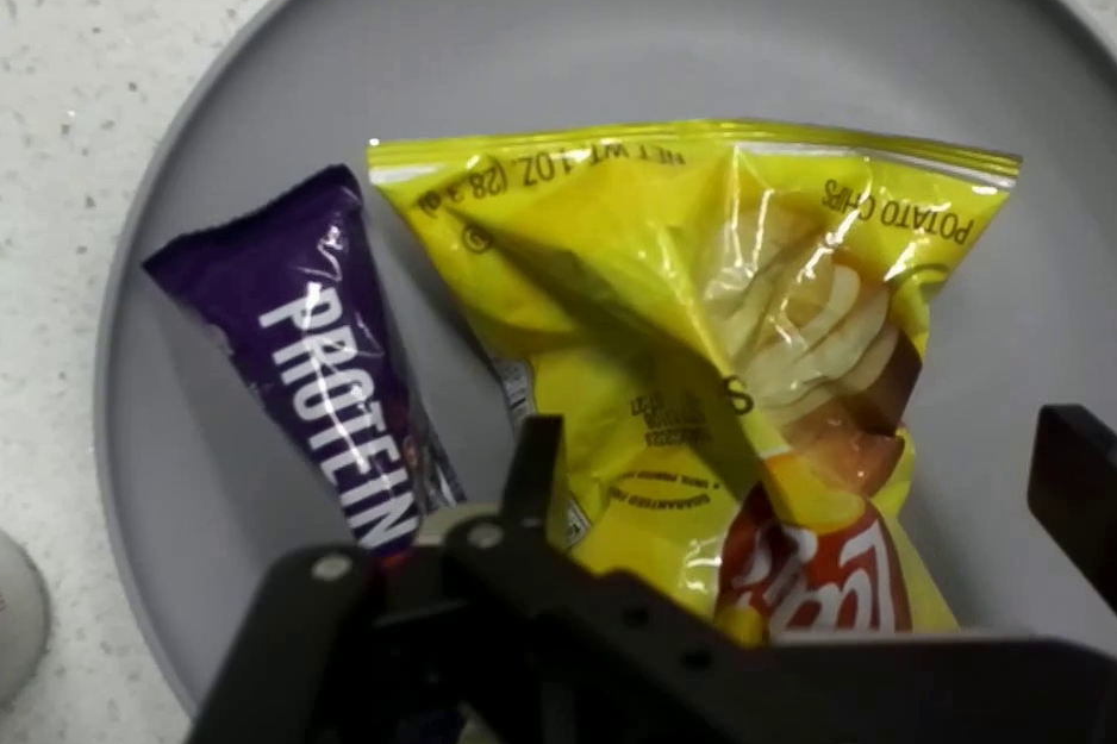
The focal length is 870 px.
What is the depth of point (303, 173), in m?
0.203
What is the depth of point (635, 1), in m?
0.201
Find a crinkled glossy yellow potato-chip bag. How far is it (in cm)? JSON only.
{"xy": [694, 266], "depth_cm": 16.2}
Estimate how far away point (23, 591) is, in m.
0.213
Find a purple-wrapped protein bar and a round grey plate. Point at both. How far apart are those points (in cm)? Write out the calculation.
Purple-wrapped protein bar: at (272, 275), depth ≈ 18.9 cm
Round grey plate: at (456, 31), depth ≈ 19.9 cm
Offset in the image plane ≈ 6.8 cm
Depth offset = 19.9 − 18.9 = 1.0 cm
Straight-line distance = √(offset in the image plane² + depth offset²) = √(6.8² + 1.0²) = 6.9 cm
